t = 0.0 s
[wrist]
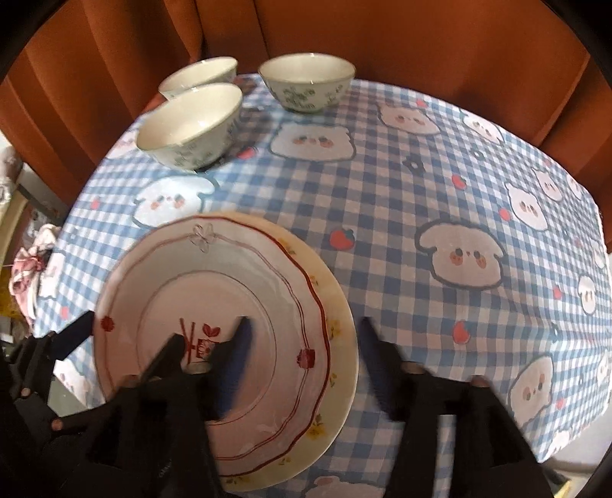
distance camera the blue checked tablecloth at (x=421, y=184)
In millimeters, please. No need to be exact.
235
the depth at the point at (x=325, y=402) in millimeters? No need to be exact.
120
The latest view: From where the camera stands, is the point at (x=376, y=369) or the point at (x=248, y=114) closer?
point at (x=376, y=369)
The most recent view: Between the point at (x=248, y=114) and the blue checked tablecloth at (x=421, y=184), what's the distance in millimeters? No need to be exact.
255
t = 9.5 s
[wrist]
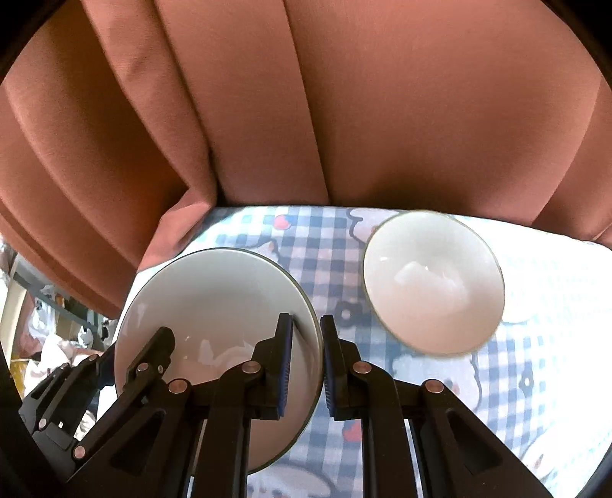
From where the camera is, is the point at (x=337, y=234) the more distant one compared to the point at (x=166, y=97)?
Yep
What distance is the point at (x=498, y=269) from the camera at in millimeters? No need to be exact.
148
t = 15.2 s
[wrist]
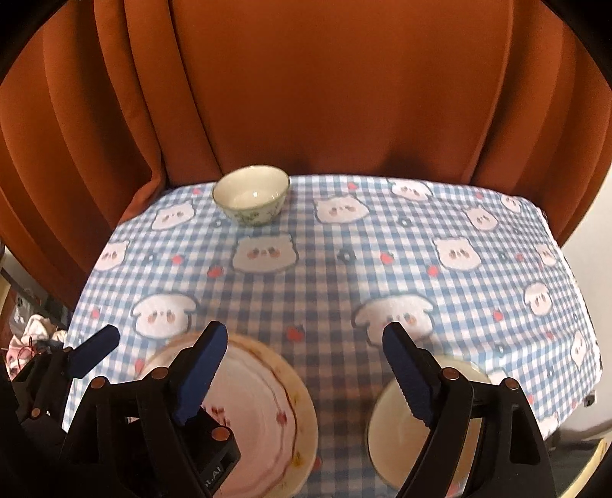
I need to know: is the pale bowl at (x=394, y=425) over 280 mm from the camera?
Nope
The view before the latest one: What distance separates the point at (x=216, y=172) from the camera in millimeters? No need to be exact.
234
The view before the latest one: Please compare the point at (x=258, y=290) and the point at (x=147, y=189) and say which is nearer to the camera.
point at (x=258, y=290)
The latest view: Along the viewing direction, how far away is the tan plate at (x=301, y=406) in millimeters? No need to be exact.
192
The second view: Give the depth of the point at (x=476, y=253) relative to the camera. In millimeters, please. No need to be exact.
167
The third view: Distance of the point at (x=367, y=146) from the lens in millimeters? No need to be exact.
431
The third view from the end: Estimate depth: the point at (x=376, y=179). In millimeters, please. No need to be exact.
236
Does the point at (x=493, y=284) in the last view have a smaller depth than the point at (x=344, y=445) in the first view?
Nope
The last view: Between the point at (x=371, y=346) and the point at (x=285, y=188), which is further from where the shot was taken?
point at (x=285, y=188)
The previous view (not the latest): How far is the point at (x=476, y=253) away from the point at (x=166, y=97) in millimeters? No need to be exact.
290
